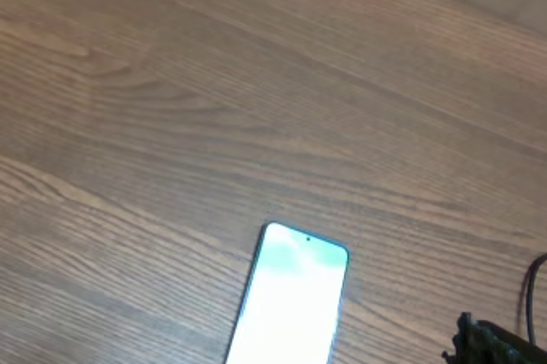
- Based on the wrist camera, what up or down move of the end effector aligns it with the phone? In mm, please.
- down: 241 mm
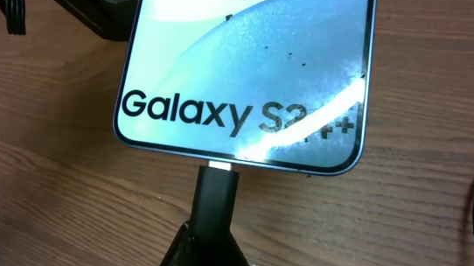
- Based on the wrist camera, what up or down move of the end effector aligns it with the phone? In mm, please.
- up: 48 mm
